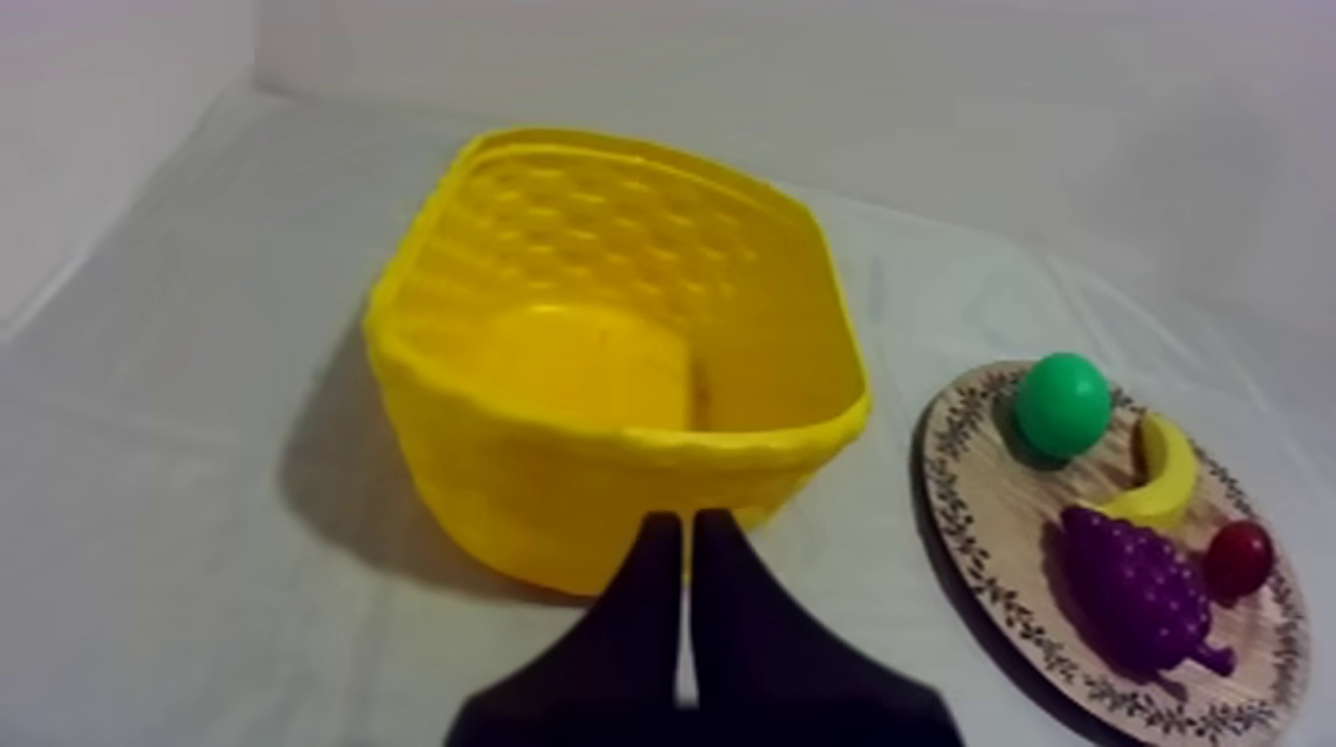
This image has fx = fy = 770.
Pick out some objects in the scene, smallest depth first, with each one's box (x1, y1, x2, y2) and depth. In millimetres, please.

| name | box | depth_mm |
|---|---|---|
| purple toy grapes | [1062, 507, 1235, 675] | 323 |
| red toy fruit | [1203, 521, 1274, 600] | 380 |
| yellow toy banana | [1091, 413, 1197, 532] | 409 |
| round wooden plate | [918, 364, 1308, 747] | 416 |
| green ball | [1016, 352, 1111, 459] | 436 |
| yellow plastic basket | [364, 129, 869, 594] | 457 |

